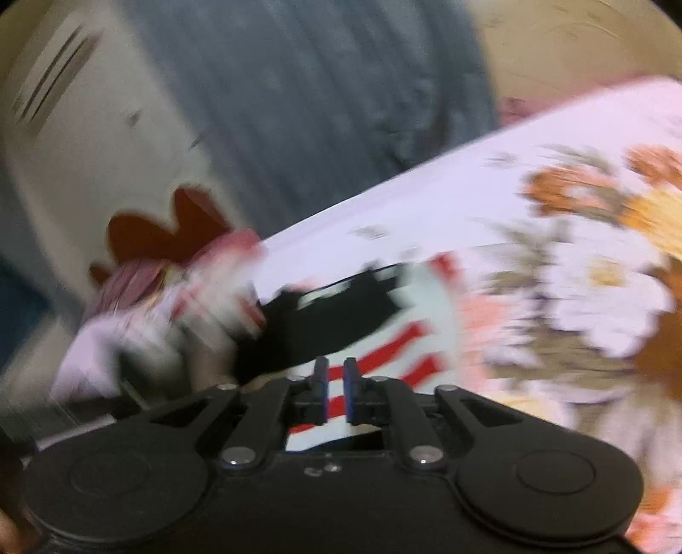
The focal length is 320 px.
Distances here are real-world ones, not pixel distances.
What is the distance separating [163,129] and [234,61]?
1.847 ft

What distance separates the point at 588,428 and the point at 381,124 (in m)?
1.419

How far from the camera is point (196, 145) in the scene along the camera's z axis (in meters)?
1.437

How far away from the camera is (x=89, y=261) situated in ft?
6.054

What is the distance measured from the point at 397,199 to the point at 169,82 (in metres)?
1.471

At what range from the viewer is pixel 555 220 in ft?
0.831

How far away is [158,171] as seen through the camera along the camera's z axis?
151.1 centimetres

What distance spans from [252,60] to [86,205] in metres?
1.479

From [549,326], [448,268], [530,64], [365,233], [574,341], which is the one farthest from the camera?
[530,64]

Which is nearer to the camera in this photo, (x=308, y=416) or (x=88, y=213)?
(x=308, y=416)

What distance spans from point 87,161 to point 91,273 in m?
0.882

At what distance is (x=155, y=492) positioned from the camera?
0.041 meters

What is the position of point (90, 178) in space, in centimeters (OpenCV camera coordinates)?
(-159.6, -71.8, 150.8)

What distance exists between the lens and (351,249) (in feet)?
1.317

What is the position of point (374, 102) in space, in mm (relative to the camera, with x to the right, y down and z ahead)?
(168, -827, 1222)

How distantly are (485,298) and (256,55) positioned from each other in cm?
145.3

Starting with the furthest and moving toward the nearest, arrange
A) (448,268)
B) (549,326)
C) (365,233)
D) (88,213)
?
1. (88,213)
2. (365,233)
3. (448,268)
4. (549,326)

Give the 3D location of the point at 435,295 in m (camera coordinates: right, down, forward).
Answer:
(0.086, 0.006, 0.265)

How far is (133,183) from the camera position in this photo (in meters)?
1.542

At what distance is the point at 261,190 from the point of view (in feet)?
4.960

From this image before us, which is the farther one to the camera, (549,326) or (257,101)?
(257,101)

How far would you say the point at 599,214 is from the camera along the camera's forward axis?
222 millimetres
